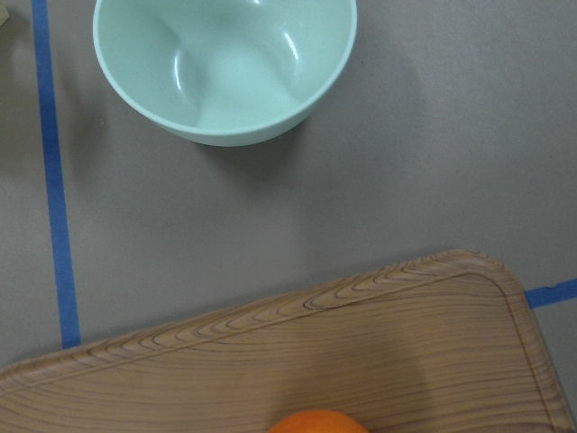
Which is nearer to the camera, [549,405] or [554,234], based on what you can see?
[549,405]

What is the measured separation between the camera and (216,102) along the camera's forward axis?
26.0 centimetres

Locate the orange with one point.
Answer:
(316, 421)

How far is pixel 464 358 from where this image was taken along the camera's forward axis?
214 mm

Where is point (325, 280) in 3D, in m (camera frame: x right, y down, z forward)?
(0.020, 0.035, 0.234)

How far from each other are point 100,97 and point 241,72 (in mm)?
91

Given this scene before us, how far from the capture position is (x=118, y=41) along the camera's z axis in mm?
223

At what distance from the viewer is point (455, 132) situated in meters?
0.26

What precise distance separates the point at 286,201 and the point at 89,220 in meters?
0.12

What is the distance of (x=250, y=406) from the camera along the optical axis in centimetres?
20.8

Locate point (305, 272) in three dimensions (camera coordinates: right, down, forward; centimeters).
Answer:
(0.9, 3.0, 23.5)

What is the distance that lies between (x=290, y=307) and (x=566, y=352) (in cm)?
14.7

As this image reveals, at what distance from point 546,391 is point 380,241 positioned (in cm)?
11.2

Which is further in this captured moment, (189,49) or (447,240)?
(189,49)

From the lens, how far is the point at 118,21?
0.739ft

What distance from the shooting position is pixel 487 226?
9.41 inches

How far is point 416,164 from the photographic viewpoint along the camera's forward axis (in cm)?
25.1

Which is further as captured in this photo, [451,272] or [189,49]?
[189,49]
